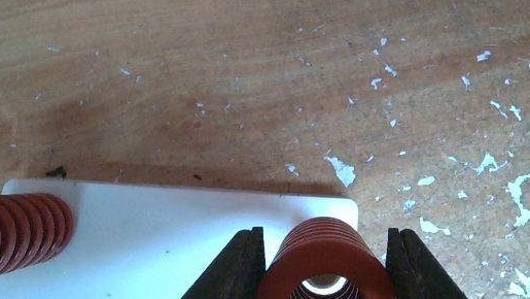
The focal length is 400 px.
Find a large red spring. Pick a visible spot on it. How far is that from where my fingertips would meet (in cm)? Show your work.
Where the fingertips would meet: pixel (326, 249), depth ≈ 9.5 cm
Large red spring: pixel (30, 226), depth ≈ 14.9 cm
Ahead = object depth - fingertip depth = 14.9 - 9.5 = 5.4 cm
Right of the fingertips ≈ -11.1 cm
Down from the fingertips ≈ 1.1 cm
Straight-line distance = sqrt(ahead^2 + right^2 + down^2) = sqrt(5.4^2 + (-11.1)^2 + 1.1^2) = 12.4 cm
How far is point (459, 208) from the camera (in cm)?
20.4
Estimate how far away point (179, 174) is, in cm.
19.7
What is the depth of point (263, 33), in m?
0.213
